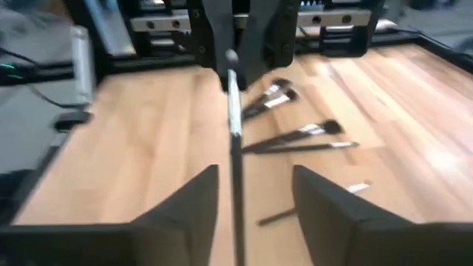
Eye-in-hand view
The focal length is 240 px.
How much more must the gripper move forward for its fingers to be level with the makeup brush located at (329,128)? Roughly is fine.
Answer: 24 cm.
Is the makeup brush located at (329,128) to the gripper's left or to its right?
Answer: Right.
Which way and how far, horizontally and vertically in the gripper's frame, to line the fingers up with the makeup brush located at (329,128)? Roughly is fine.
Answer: 13 cm right; 6 cm down.
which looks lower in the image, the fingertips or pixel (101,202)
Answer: Pixel (101,202).
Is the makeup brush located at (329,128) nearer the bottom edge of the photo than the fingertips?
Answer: No.
